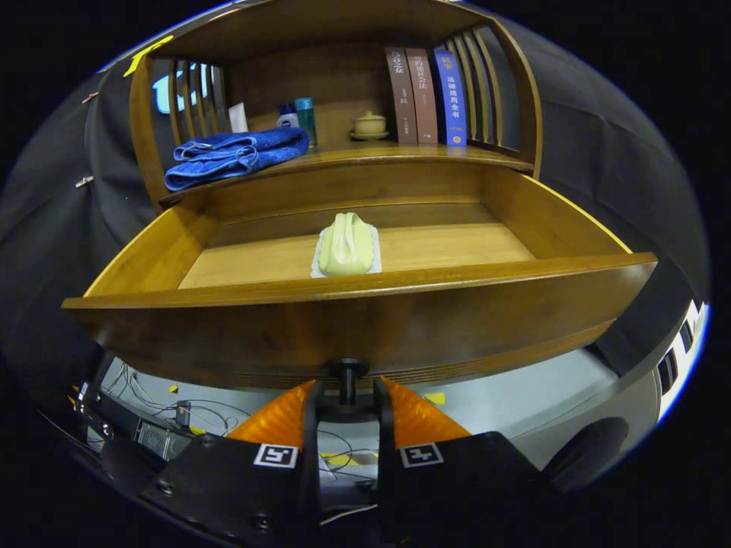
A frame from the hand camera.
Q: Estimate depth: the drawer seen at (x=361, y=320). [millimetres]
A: Close to 117 millimetres.
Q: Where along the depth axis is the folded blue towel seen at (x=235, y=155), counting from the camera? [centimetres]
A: Maybe 24.5 centimetres.
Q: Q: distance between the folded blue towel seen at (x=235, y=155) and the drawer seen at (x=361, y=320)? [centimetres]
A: I get 28.1 centimetres.
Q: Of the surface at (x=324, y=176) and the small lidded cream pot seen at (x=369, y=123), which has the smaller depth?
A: The surface at (x=324, y=176), I think.
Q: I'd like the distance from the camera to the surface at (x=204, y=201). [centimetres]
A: 33.7 centimetres, roughly.
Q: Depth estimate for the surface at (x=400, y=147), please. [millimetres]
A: About 334 millimetres.
